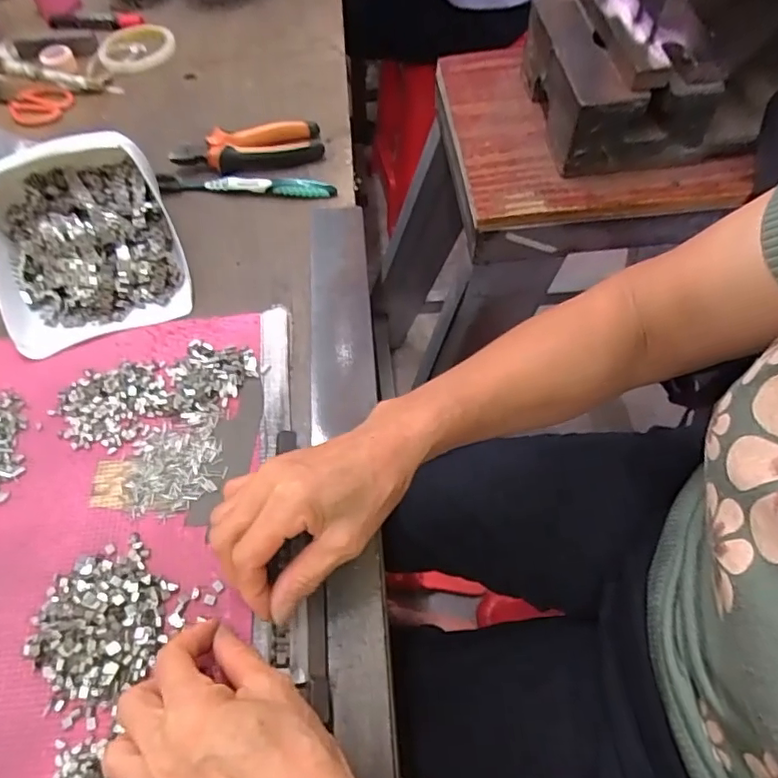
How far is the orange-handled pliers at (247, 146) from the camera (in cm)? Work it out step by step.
Edges: (168, 157), (321, 140)
Actual size across the line of sight: about 15.7 cm
Size in the image = sqrt((321 - 168)^2 + (157 - 140)^2) = 154 px
Focal length: about 560 px
Distance from the camera = focal length * actual size / size in the image = 560 * 15.7 / 154 = 57.1 cm
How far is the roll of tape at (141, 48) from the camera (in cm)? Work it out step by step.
Edges: (97, 58), (175, 38)
Actual size across the line of sight: about 10.4 cm
Size in the image = sqrt((175 - 97)^2 + (58 - 38)^2) = 81 px
Distance from the camera = focal length * actual size / size in the image = 560 * 10.4 / 81 = 71.9 cm
